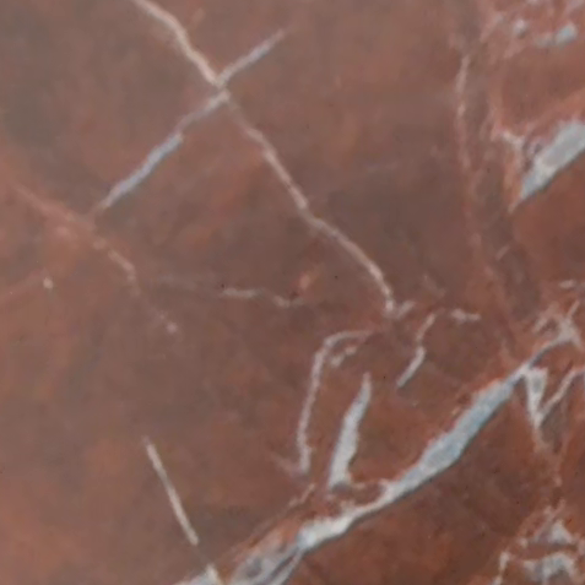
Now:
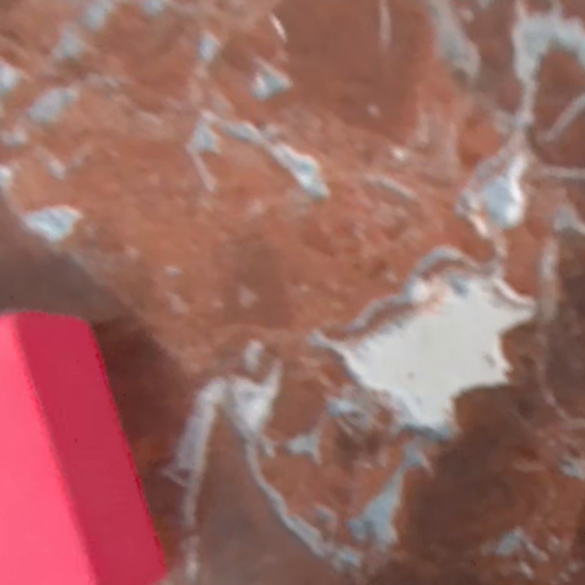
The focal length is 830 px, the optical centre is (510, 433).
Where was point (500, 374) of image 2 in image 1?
out of view
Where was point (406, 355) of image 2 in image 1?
out of view
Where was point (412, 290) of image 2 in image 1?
out of view
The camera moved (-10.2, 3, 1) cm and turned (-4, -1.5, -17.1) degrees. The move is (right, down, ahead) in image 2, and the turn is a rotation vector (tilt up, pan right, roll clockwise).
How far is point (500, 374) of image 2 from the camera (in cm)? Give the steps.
In image 1: out of view, so can't triangulate
Depth by eye ≈ 9.6 cm
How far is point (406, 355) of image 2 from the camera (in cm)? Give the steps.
In image 1: out of view, so can't triangulate
Depth by eye ≈ 9.6 cm
